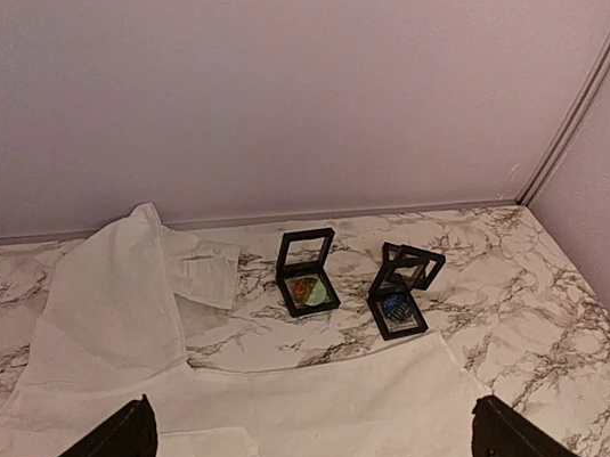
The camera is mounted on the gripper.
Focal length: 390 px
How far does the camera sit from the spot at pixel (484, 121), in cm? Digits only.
63.7
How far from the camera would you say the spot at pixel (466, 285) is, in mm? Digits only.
596
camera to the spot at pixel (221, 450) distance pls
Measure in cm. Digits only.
33.9
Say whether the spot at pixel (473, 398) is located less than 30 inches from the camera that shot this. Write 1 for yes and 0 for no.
1
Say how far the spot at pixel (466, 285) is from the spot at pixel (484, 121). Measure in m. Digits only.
0.301
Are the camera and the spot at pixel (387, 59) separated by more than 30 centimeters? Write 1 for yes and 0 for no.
1
